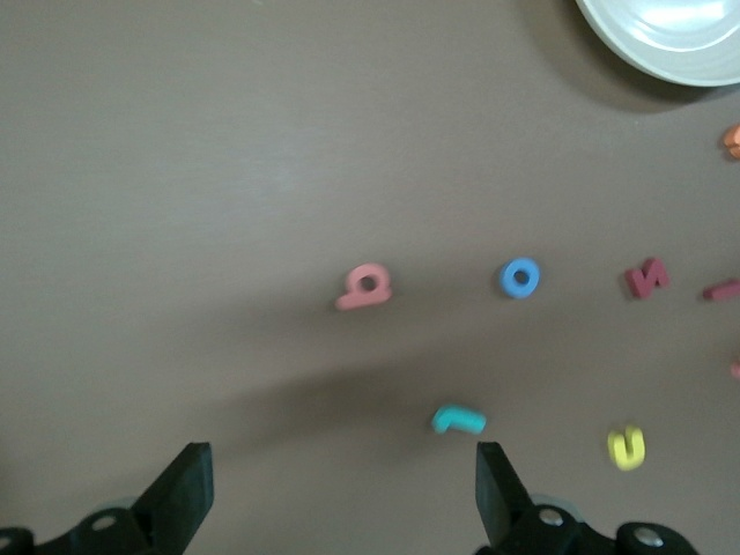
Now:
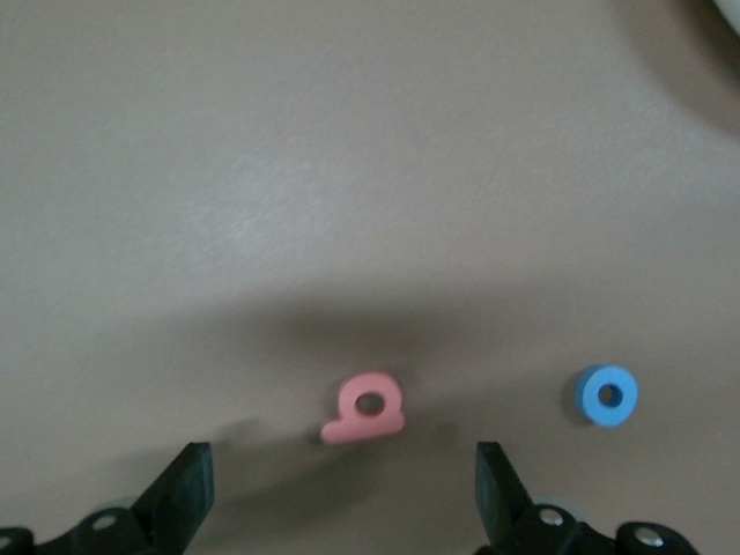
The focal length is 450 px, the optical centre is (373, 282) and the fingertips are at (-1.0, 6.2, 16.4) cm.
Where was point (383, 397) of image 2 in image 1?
[378, 278]
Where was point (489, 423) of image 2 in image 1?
[446, 297]
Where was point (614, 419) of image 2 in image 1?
[525, 293]
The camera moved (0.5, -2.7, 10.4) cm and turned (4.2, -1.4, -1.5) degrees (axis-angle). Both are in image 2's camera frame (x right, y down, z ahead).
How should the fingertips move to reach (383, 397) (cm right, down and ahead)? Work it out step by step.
Same point in image 1: (378, 278)
Lens distortion: small
With the camera's turn undone = (378, 278) rotated by (-4.2, 1.4, 1.5) degrees = (389, 311)
Disparity in y = 311 − 397 = -86 px
Pixels from centre = 311 − 282 = 29 px
Depth = (focal length × move down − pixels from centre × move ahead) / disparity = (450 × (-2.7) − 29 × 10.4) / (-86) = (-1215 − 301.6) / (-86) = -1516.6 / (-86) = 17.6 cm
Right of the camera = (x − centre x) × depth / focal length = (383 − 373) × 17.6 / 450 = 0.4 cm
Down from the camera = (y − centre y) × depth / focal length = (397 − 282) × 17.6 / 450 = 4.5 cm
From the fingertips = (right, down, depth) − fingertips = (0.4, 4.5, 17.6) − (-1.0, 6.2, 16.4) = (1.4, -1.7, 1.2) cm
Is that point where the fingertips would close? maybe
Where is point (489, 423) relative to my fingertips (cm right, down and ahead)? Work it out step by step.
Same point in image 1: (446, 297)
Lens distortion: small
With the camera's turn undone = (446, 297) rotated by (-4.2, 1.4, 1.5) degrees = (457, 332)
Disparity in y = 332 − 423 = -91 px
Pixels from centre = 332 − 282 = 50 px
Depth = (focal length × move down − pixels from centre × move ahead) / disparity = (450 × (-2.7) − 50 × 10.4) / (-91) = (-1215 − 520) / (-91) = -1735 / (-91) = 19.1 cm
Right of the camera = (x − centre x) × depth / focal length = (489 − 373) × 19.1 / 450 = 4.9 cm
Down from the camera = (y − centre y) × depth / focal length = (423 − 282) × 19.1 / 450 = 6.0 cm
From the fingertips = (right, down, depth) − fingertips = (4.9, 6.0, 19.1) − (-1.0, 6.2, 16.4) = (5.9, -0.2, 2.7) cm
Is that point where the fingertips would close? no
